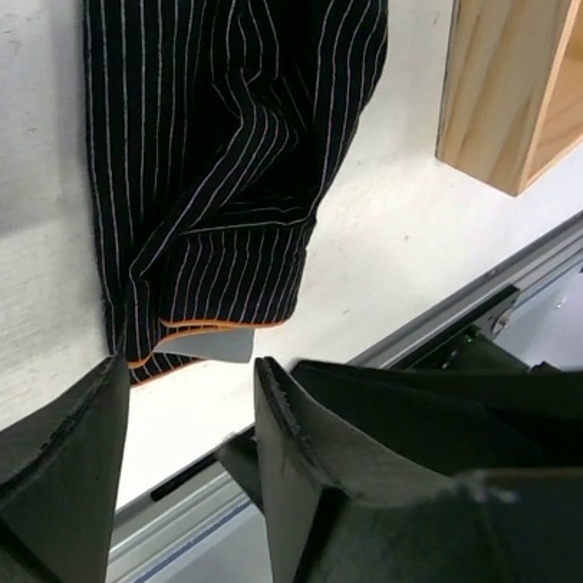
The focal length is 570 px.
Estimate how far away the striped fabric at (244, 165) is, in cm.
18.0
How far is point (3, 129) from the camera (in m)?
0.153
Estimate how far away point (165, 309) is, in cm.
19.3
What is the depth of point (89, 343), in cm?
22.1
